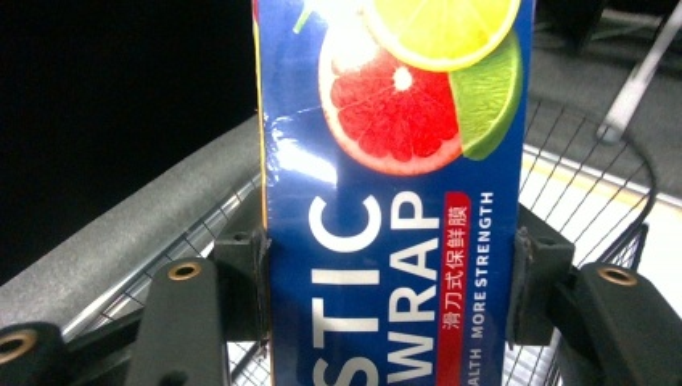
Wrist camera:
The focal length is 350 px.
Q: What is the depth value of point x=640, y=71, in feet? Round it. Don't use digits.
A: Four feet
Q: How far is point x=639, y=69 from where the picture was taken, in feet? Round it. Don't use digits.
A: Four feet
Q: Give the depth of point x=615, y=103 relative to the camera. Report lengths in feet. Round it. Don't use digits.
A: Four feet
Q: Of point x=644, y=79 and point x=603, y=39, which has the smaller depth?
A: Point x=644, y=79
